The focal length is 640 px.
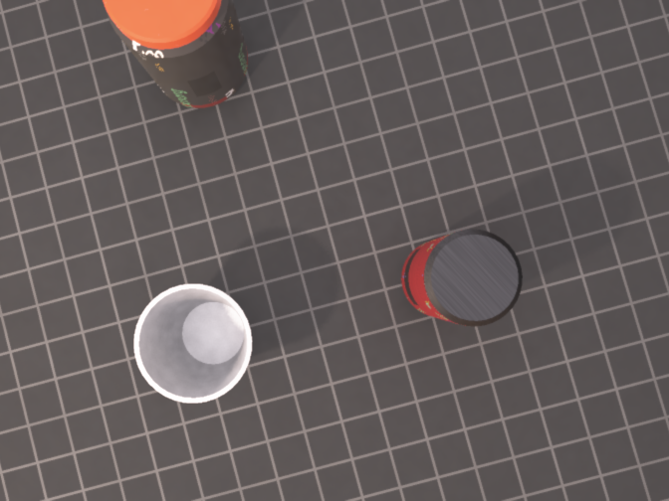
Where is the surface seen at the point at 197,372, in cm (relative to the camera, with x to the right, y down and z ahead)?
(-11.2, 9.9, 51.3)

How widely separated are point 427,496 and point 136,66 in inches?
17.79

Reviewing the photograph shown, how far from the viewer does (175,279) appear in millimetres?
548

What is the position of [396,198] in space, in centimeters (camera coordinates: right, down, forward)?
(5.4, -4.5, 55.8)

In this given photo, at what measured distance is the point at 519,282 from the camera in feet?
1.429

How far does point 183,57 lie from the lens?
429 mm

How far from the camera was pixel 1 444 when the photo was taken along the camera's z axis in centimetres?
53.7

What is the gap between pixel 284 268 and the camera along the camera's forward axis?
0.552m

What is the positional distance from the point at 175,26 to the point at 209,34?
0.086ft

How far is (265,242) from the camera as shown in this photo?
21.75 inches

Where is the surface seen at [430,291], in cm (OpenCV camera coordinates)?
(6.4, 2.8, 43.4)

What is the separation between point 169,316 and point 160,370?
0.155 ft

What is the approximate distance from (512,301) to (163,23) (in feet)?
0.963

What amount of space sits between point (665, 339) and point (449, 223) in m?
0.206

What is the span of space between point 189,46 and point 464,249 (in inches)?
9.05

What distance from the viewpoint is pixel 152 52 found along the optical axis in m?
0.423

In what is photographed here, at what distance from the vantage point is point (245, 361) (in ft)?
1.485

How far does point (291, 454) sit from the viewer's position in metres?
0.544

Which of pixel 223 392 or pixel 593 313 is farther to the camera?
pixel 593 313
